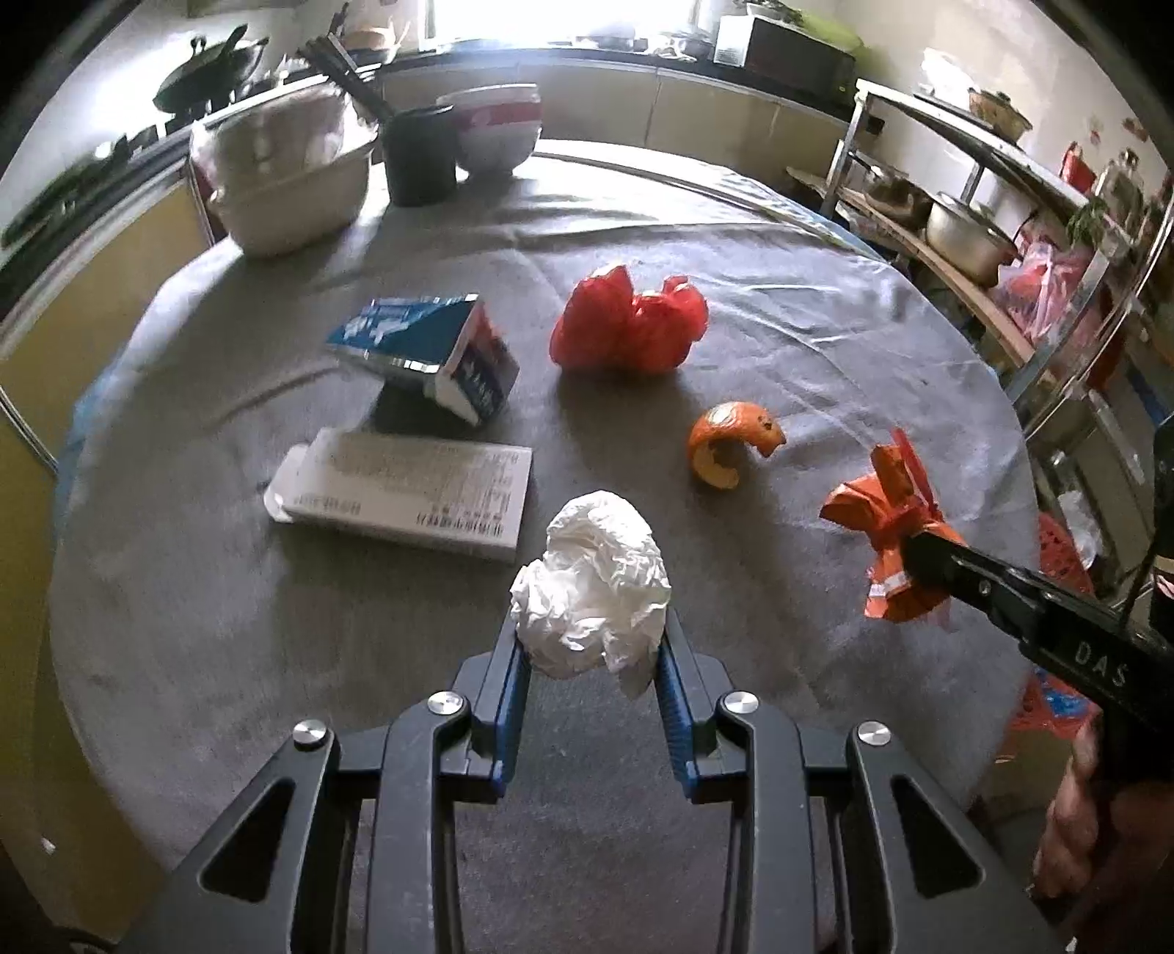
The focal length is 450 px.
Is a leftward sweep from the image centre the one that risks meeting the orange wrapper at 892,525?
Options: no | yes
no
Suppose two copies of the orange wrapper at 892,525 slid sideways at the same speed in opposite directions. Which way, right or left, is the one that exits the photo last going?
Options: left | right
left
